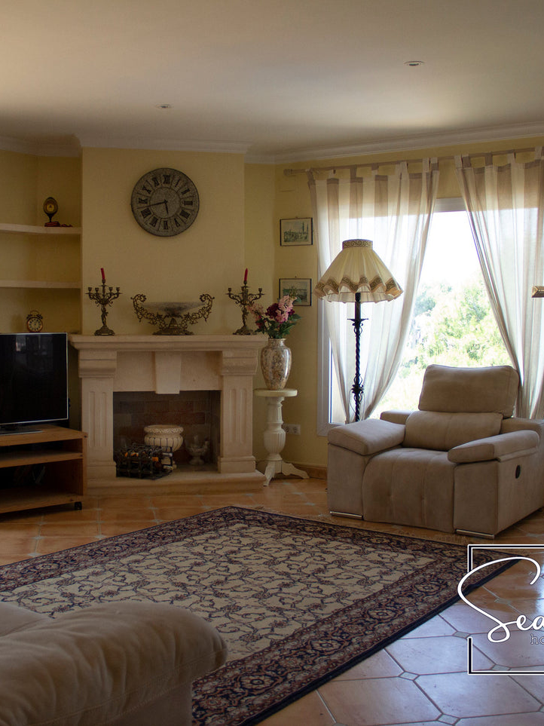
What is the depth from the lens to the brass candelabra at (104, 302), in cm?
549.2
